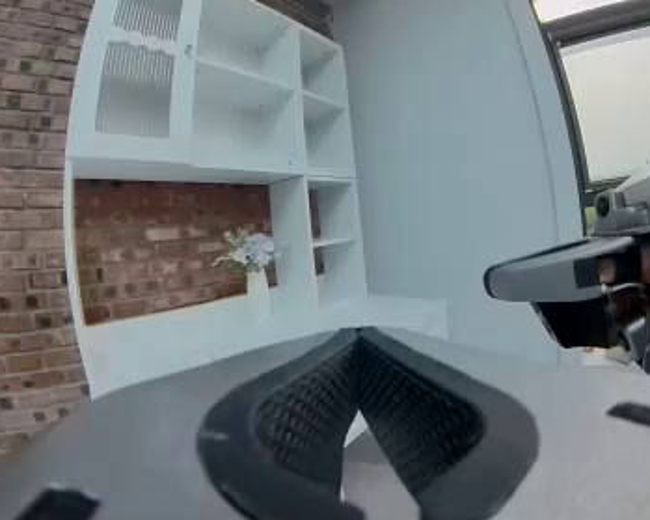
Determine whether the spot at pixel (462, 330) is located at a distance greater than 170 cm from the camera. No.
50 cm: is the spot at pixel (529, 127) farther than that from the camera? Yes.
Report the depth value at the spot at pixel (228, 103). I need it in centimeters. 97.9 cm.
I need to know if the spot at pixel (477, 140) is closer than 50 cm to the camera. No.
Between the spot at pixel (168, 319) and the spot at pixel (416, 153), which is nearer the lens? The spot at pixel (168, 319).
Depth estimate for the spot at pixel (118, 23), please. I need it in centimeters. 47.4 cm.
